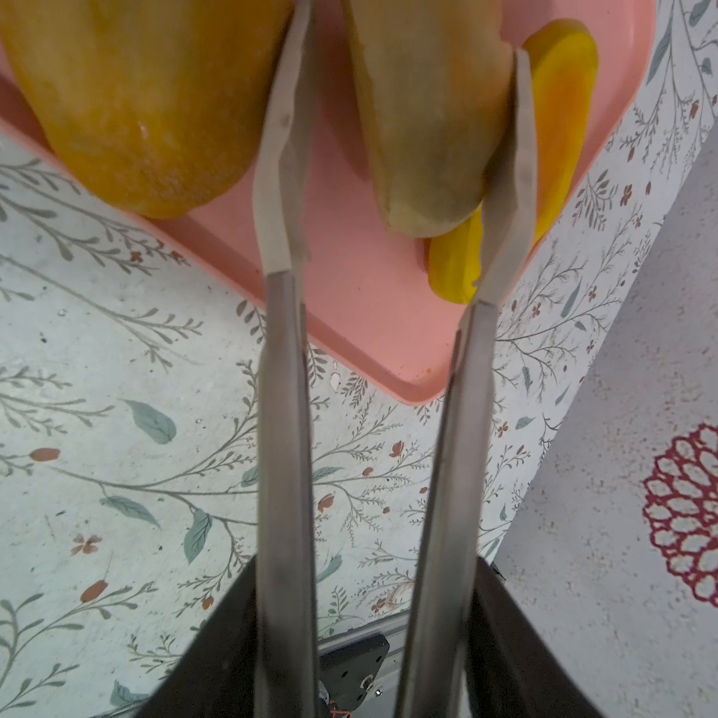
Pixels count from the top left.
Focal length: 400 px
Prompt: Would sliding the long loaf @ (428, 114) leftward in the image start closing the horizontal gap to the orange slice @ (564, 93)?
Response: No

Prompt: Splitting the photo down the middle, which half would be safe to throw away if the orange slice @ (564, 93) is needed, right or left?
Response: Left

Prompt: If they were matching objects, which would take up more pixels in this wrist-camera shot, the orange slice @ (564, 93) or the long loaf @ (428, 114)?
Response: The long loaf

